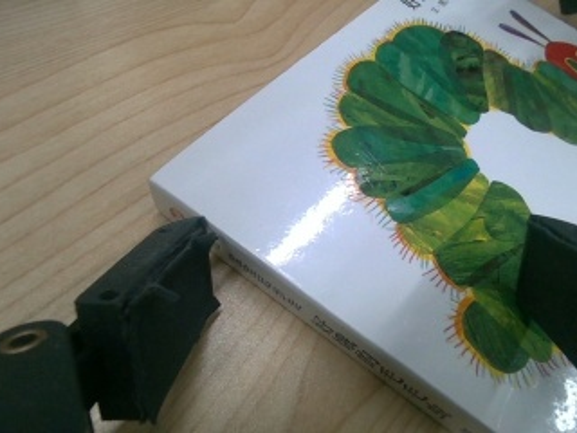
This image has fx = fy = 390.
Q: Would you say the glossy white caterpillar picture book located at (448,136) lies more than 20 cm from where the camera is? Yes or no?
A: No.
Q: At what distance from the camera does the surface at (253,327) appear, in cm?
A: 10.1 cm.
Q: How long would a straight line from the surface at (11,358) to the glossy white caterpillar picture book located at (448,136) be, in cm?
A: 11.0 cm.
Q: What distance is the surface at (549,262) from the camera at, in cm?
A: 7.6 cm.
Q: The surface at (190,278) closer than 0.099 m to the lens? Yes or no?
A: Yes.
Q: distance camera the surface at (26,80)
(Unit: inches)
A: 5.2 in.
